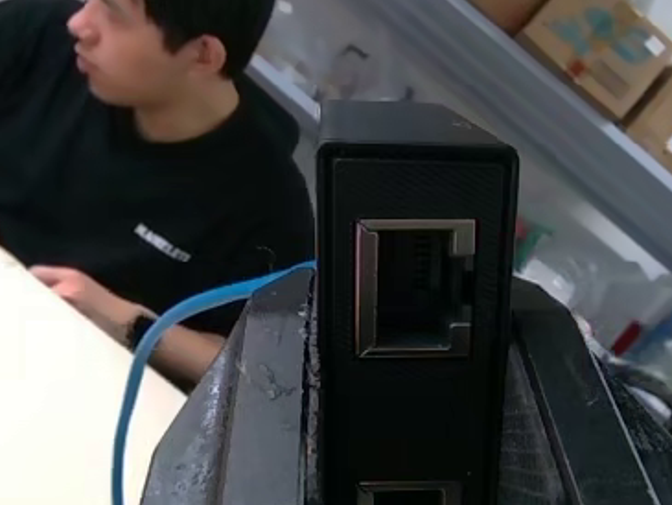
the surface at [428, 347] distance from lens	7.5 centimetres
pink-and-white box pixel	pink-and-white box not found
